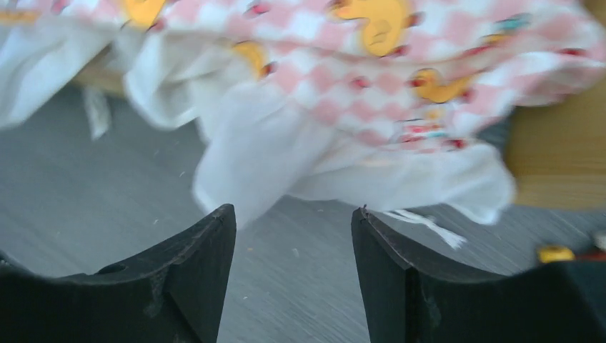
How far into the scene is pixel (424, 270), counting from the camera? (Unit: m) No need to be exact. 0.07 m, roughly.
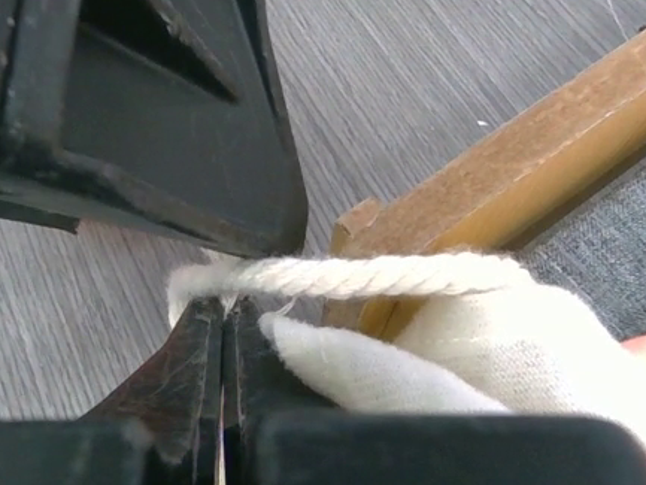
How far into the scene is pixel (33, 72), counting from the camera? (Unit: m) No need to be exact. 0.05 m, roughly.
